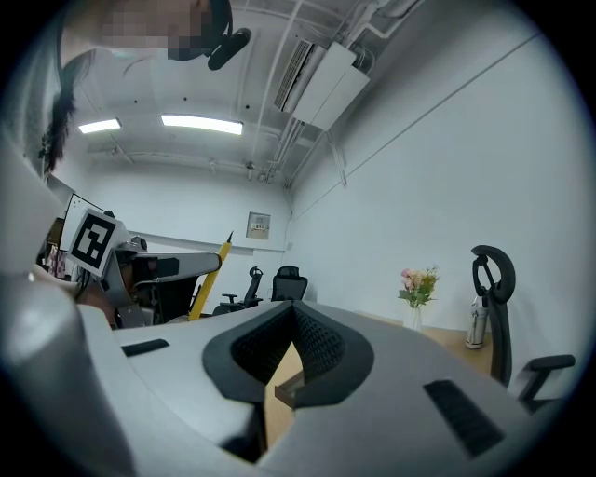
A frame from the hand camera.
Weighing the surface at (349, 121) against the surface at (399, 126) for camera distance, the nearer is the surface at (399, 126).
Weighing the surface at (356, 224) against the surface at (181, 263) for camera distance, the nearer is the surface at (181, 263).
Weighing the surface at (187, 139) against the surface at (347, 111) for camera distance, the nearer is the surface at (347, 111).
